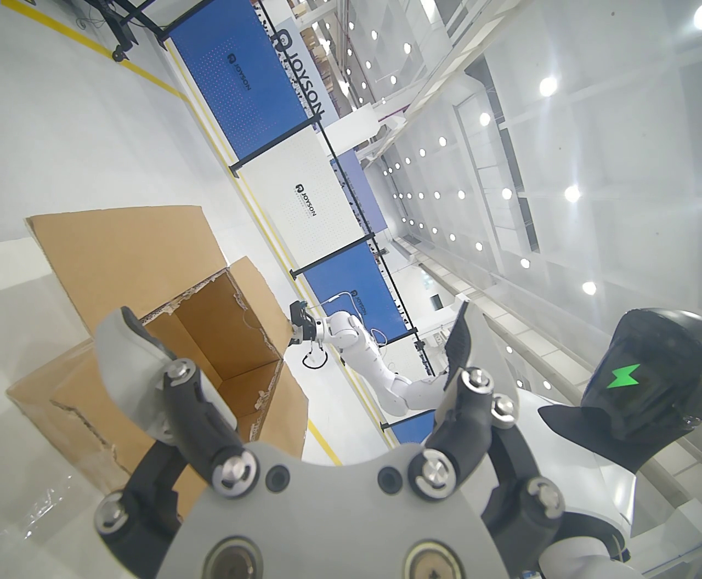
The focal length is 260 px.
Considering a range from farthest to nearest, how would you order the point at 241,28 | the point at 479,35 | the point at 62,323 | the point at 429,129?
1. the point at 429,129
2. the point at 479,35
3. the point at 241,28
4. the point at 62,323

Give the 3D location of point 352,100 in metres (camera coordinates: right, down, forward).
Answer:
(0.464, -5.391, 7.128)

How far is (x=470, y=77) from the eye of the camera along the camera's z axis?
5114mm

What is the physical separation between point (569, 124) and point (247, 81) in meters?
4.785

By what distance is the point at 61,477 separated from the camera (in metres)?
0.228

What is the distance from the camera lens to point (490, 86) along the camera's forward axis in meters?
4.894

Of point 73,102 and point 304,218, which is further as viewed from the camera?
point 304,218

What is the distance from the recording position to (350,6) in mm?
6082

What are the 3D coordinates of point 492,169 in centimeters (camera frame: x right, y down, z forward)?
(348.4, -277.6, 569.1)

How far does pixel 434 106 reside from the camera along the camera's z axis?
636.3cm

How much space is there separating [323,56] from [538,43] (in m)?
4.646

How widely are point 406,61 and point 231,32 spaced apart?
5.418 meters

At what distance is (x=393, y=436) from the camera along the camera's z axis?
4.130 metres

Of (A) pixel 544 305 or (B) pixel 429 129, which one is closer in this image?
(A) pixel 544 305

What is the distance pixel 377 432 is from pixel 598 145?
5484 millimetres

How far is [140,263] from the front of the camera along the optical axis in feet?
0.973

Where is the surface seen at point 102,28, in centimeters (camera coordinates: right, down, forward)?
(-166.7, -189.8, 161.0)

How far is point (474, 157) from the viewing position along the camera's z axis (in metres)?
6.019

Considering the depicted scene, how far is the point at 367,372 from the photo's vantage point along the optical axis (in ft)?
2.736

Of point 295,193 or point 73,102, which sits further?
point 295,193

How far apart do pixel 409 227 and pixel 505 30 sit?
5070mm

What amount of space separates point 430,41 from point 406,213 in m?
4.246

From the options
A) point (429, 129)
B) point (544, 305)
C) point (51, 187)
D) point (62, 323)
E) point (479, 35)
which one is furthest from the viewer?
point (429, 129)
